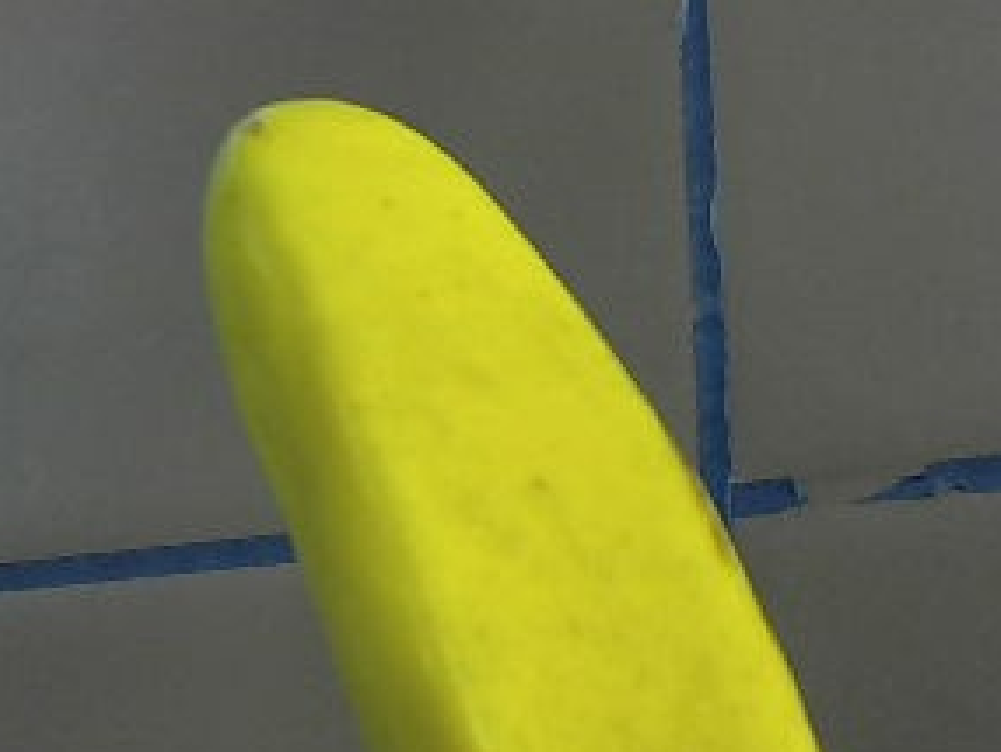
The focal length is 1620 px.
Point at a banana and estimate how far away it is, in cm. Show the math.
Position in the image: (572, 687)
Edge pixels: (361, 721), (752, 597)
Span in pixels = sqrt((752 - 361)^2 + (721 - 597)^2) = 410 px
Real span ≈ 3.6 cm
Depth = focal length * real span / span in pixels = 1620 * 3.6 / 410 = 14.2 cm
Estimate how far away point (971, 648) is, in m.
0.414
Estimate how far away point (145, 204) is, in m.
0.583
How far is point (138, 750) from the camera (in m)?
0.497
